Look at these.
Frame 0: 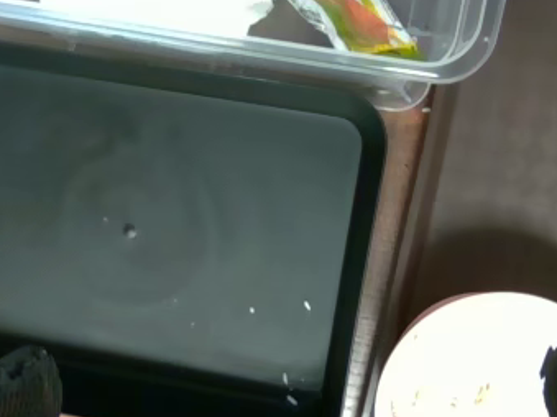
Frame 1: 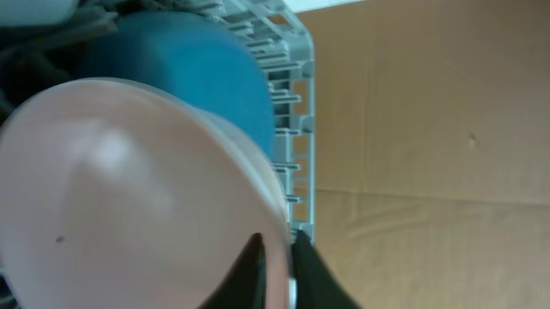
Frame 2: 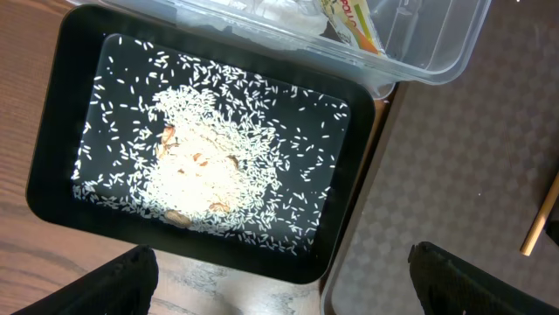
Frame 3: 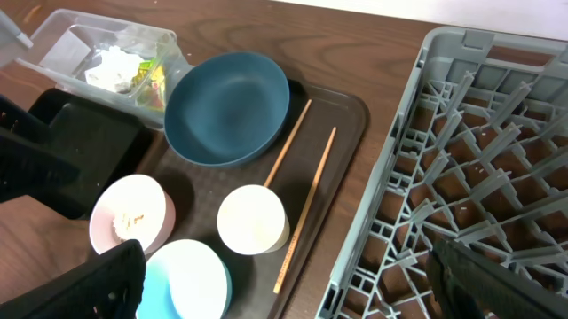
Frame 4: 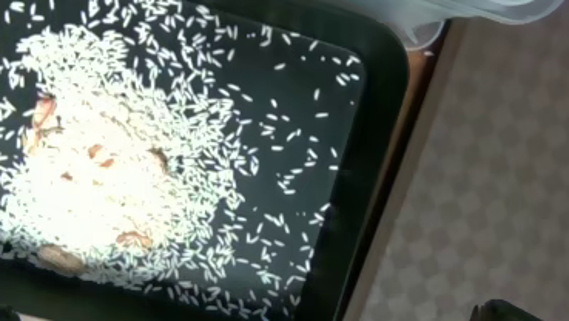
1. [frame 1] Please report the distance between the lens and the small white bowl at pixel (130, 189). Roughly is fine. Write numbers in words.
six inches
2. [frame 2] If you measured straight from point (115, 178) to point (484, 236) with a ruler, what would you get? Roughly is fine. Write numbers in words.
fifteen inches
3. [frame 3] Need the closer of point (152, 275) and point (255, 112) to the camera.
point (152, 275)
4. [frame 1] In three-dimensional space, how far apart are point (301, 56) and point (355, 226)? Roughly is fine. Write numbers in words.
fifteen inches
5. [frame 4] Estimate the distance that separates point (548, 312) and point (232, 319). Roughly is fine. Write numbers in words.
eight inches
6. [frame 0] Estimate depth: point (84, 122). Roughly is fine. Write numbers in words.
twelve inches
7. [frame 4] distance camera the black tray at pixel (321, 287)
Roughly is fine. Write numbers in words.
eleven inches
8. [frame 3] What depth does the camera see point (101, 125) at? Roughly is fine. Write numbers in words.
twenty-one inches
